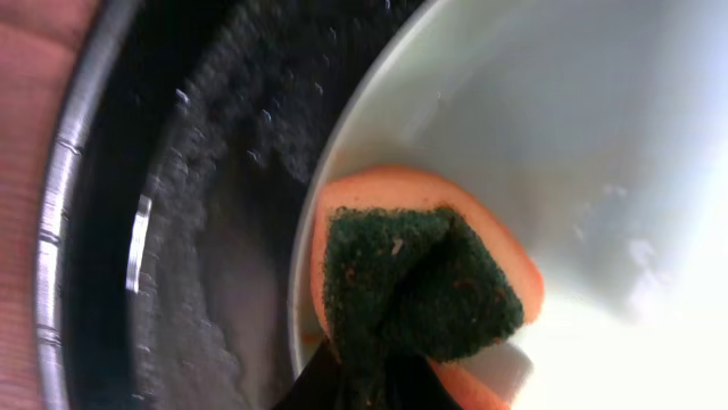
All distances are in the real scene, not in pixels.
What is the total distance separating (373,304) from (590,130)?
67mm

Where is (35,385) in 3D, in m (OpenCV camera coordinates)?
(-0.126, 0.068, 0.139)

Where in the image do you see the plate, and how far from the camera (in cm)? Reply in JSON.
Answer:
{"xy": [546, 113], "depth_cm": 9.0}

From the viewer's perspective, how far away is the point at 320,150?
9.9 cm

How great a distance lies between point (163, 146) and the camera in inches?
4.26

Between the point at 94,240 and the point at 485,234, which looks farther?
the point at 94,240

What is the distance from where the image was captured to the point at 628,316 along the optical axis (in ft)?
0.316

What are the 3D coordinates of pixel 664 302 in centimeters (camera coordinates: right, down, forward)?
(7.7, 2.5, 9.4)

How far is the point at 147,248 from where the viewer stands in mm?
118

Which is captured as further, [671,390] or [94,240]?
[94,240]

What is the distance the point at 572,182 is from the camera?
93mm

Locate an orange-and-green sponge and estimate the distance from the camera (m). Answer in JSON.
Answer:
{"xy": [421, 285], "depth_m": 0.084}

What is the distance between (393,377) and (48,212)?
124mm

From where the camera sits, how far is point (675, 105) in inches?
3.32

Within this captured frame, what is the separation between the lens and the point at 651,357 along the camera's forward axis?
96mm

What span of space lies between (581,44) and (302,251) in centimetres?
8.6

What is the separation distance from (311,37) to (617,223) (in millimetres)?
93

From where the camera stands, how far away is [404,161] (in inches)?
3.75
